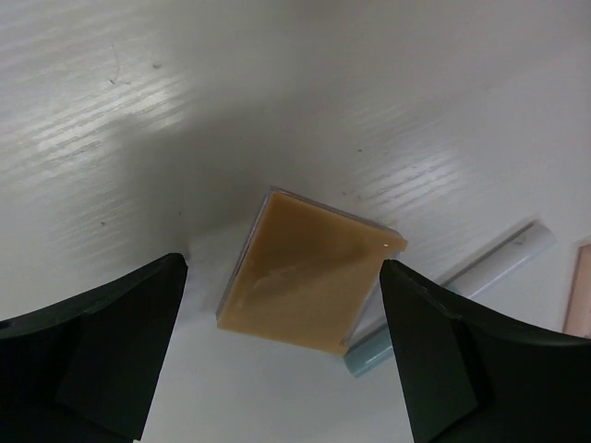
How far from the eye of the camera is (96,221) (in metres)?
0.14

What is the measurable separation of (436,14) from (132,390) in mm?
168

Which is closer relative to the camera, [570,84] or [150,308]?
[150,308]

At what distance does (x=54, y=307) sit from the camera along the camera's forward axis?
9.0 centimetres

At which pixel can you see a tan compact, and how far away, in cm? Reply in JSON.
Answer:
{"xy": [309, 271], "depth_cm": 16.0}

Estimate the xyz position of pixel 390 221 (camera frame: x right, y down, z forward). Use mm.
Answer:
(44, -1, 168)

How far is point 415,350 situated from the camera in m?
0.11

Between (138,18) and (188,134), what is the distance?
40 millimetres

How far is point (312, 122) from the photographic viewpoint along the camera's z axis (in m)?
0.14

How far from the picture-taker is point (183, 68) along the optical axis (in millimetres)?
127

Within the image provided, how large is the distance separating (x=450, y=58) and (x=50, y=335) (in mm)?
161

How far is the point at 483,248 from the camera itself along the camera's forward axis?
7.32 inches

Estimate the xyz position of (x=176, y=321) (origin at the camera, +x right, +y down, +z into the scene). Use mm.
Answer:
(-54, 44, 164)

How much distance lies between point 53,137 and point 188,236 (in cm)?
6.0

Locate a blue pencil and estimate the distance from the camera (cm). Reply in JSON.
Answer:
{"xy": [462, 286], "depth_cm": 18.7}

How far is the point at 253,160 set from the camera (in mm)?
144

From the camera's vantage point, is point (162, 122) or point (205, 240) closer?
point (162, 122)

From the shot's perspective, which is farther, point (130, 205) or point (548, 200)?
point (548, 200)

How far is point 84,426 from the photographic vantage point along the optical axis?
83 mm
